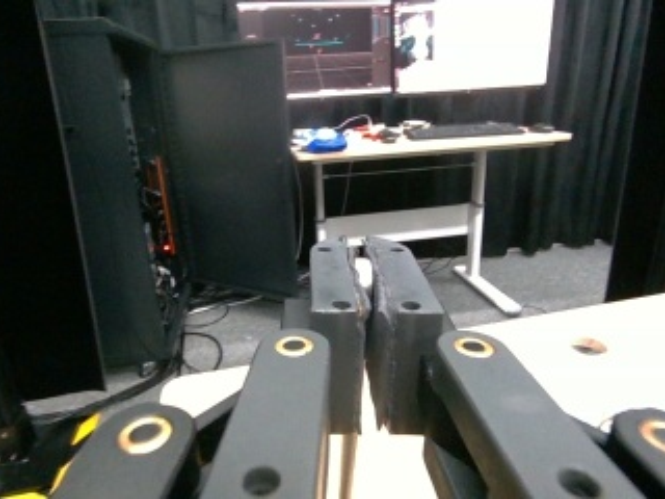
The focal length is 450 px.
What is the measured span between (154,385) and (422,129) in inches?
52.57

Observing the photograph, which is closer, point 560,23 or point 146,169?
point 146,169

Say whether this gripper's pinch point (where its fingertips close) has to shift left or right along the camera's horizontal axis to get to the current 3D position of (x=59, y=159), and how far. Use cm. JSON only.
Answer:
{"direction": "left", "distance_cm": 69.4}

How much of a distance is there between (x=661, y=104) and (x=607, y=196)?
130.6cm

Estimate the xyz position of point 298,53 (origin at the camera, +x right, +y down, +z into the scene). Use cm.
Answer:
(-13.1, -73.9, 169.5)

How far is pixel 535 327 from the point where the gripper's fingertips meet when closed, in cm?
62.2

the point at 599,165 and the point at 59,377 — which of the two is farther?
the point at 599,165

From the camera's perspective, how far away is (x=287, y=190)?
1.668 m

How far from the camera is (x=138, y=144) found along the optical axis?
1786 mm

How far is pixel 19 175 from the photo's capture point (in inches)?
42.54

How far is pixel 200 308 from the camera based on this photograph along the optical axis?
2030 mm

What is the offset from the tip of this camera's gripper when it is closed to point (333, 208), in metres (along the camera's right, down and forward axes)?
(-0.003, -0.202, 2.064)

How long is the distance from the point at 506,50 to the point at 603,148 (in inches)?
38.67

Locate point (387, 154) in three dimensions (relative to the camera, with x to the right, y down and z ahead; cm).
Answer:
(18.3, -31.8, 153.3)

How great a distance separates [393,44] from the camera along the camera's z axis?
177.1 centimetres

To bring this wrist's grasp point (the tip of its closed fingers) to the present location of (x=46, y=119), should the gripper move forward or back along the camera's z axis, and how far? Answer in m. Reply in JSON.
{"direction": "forward", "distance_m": 0.951}

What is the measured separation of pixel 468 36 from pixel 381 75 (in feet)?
1.188

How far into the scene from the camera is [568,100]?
7.482ft

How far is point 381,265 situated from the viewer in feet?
0.323

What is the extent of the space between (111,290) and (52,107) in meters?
0.593

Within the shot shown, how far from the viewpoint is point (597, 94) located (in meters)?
2.316

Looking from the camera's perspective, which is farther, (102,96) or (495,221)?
(495,221)

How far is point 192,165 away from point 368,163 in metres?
0.800

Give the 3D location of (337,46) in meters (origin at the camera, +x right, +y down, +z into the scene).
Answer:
(0.018, -0.775, 1.728)

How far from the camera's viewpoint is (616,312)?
2.251 ft

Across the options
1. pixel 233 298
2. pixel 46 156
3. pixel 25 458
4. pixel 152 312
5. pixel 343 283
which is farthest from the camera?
pixel 233 298

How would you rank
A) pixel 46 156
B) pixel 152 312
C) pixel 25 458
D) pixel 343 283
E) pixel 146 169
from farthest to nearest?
1. pixel 146 169
2. pixel 152 312
3. pixel 25 458
4. pixel 46 156
5. pixel 343 283
